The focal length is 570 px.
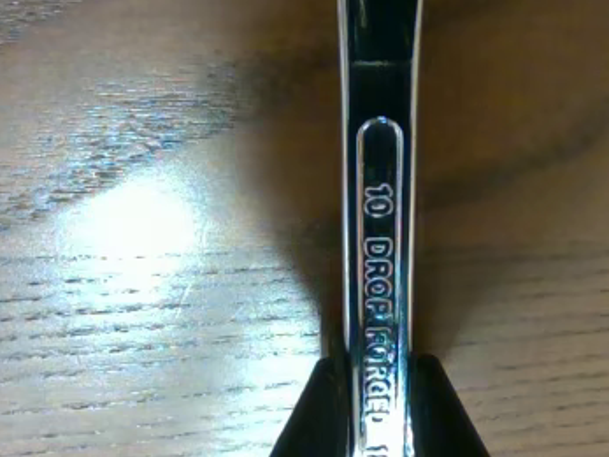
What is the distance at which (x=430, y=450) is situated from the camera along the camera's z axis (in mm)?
66

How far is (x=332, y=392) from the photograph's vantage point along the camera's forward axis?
0.270ft

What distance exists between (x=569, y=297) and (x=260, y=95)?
2.33 inches

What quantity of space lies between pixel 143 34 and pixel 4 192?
0.033 meters

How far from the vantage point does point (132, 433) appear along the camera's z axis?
11.1 centimetres

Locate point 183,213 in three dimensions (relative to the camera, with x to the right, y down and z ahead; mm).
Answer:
(-18, -2, 88)

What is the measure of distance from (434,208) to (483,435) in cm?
5.0

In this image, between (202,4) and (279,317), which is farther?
(279,317)

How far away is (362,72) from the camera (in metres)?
0.073

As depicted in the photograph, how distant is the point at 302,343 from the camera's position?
98 mm

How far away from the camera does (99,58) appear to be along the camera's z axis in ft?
0.252

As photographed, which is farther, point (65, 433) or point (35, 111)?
point (65, 433)

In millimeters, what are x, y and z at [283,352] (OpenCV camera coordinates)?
(-3, 21, 100)

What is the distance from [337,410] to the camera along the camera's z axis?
0.262 feet

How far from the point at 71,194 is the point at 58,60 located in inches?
0.77

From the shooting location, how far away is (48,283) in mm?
95

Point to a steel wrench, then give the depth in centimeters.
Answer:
[383, 197], 8.0 centimeters
